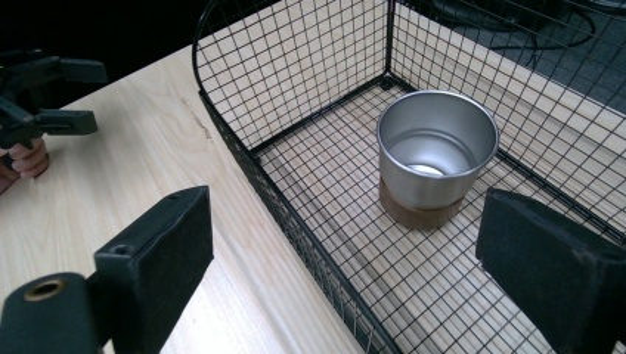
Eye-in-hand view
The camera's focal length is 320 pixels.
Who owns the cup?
Can't tell from a photo.
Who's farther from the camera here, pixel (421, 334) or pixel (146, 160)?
pixel (146, 160)
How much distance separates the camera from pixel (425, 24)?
435 millimeters
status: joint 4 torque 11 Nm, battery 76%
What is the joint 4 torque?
The joint 4 torque is 11 Nm.
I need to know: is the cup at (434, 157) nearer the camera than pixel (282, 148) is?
yep
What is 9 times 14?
It's 126.
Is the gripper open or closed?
It's open.
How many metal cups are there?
There is one metal cup.
